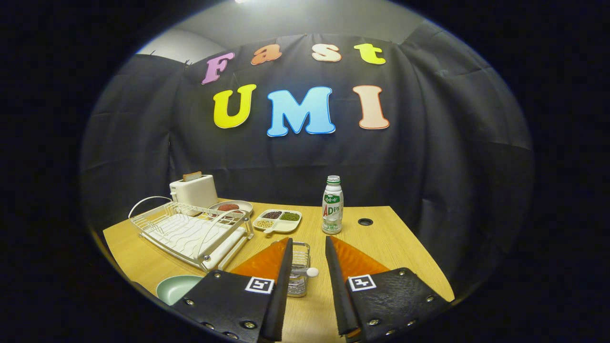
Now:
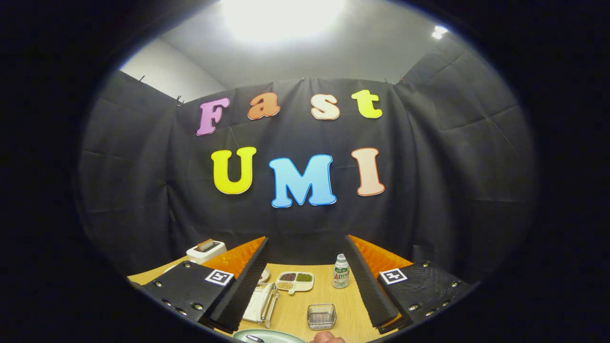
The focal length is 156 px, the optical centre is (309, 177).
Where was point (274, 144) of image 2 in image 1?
[274, 81]
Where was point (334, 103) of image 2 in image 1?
[336, 50]
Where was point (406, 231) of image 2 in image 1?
[413, 179]
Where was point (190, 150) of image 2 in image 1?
[194, 98]
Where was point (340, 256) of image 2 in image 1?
[331, 176]
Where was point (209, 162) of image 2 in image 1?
[211, 103]
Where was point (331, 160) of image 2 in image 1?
[331, 91]
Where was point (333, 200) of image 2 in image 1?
[332, 129]
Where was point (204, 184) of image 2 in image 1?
[204, 123]
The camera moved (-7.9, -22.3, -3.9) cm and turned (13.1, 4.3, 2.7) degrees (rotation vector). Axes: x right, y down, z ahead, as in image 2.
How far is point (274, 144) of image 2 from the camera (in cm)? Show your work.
In image 1: (274, 81)
Lens distortion: too large to triangulate
Estimated depth ≈ 84.4 cm
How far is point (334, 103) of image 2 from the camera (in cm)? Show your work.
In image 1: (336, 50)
Lens distortion: too large to triangulate
Estimated depth ≈ 86.9 cm
